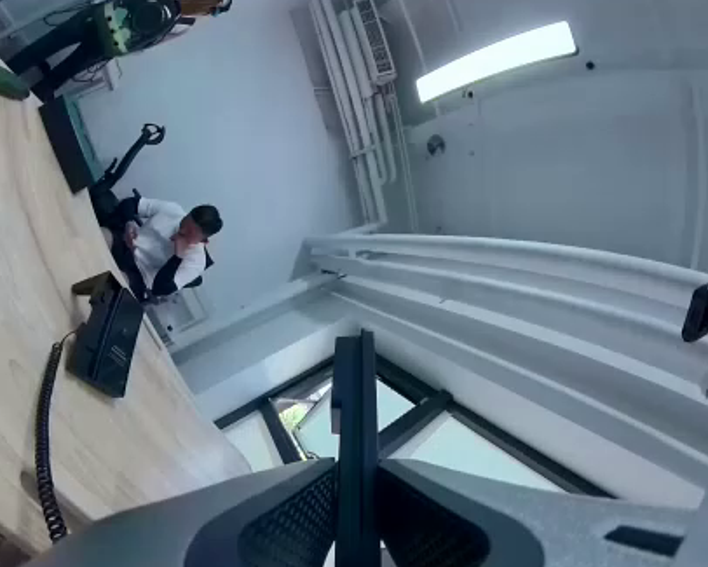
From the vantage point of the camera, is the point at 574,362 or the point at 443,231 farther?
the point at 443,231

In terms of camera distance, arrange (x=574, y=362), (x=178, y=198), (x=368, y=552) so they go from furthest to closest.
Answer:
1. (x=178, y=198)
2. (x=574, y=362)
3. (x=368, y=552)

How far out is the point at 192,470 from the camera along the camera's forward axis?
444 mm

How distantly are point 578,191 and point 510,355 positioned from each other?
4.673 feet

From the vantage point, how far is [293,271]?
288.2 centimetres

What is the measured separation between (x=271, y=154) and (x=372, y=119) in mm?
1057

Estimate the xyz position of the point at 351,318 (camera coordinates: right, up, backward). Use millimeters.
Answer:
(-21, -266, -2012)

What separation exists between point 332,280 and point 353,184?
4.104ft

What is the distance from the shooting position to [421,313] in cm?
166.0

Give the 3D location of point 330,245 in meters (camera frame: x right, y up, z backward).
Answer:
(-0.211, 0.348, -2.394)

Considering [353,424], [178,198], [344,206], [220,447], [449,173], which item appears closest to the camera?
[353,424]

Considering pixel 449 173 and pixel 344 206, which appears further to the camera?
pixel 344 206

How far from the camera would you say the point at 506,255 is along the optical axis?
0.994 meters

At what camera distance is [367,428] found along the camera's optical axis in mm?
100

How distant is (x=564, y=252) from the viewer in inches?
30.91

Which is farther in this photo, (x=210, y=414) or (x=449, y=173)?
(x=449, y=173)

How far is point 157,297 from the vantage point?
4.266ft

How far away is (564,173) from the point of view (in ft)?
5.300

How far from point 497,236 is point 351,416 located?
258.0 cm

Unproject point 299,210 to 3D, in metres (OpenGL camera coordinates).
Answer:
(-0.581, 0.790, -2.814)

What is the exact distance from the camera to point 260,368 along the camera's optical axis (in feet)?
5.555

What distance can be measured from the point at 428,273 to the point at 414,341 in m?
0.394

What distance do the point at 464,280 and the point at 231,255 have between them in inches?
85.84
